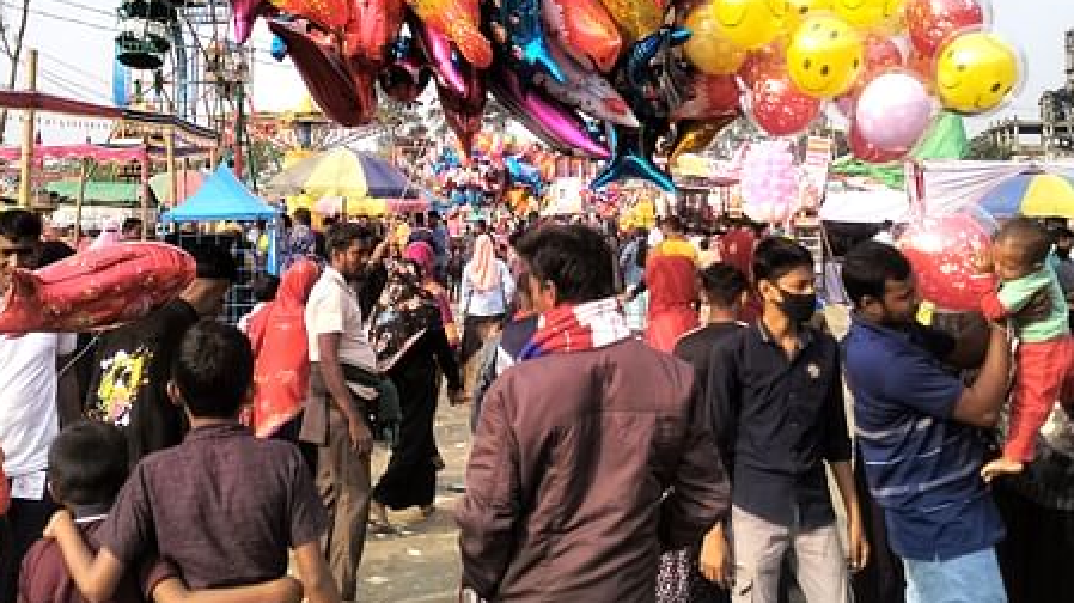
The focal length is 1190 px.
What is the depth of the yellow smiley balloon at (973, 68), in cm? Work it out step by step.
Edges: (933, 72), (1024, 72)
Real size ≈ 30.3 cm
Size in pixels = 1024 − 933 = 91 px
Depth = focal length × real size / size in pixels = 1190 × 30.3 / 91 = 396.2 cm
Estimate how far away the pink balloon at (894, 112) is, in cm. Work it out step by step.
Edges: (852, 112), (936, 112)
Real size ≈ 28.4 cm
Size in pixels = 936 − 852 = 84 px
Depth = focal length × real size / size in pixels = 1190 × 28.4 / 84 = 402.3 cm
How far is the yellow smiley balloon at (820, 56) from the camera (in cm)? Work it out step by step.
Edges: (824, 11), (824, 100)
Real size ≈ 30.1 cm
Size in pixels = 100 − 11 = 89 px
Depth = focal length × real size / size in pixels = 1190 × 30.1 / 89 = 402.5 cm
